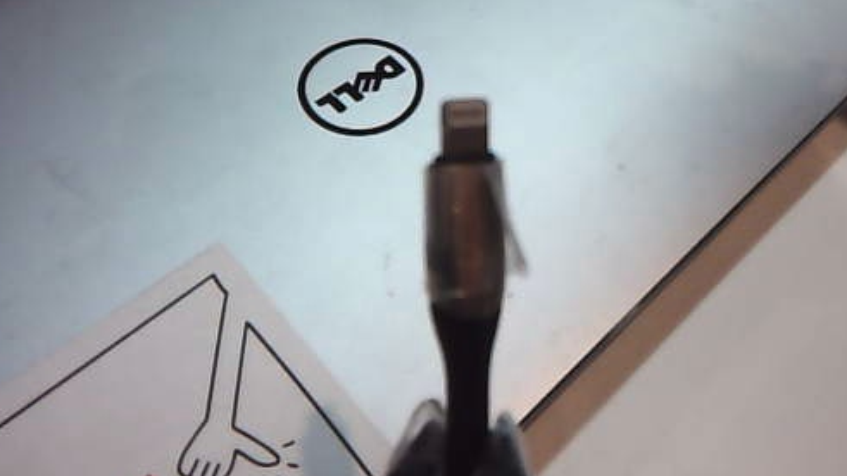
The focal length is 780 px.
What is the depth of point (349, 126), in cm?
24.8
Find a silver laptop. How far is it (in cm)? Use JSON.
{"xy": [226, 73], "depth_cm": 25.5}
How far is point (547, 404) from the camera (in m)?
0.212
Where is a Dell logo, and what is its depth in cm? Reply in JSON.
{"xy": [361, 85], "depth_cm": 25.7}
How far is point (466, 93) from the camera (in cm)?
25.9
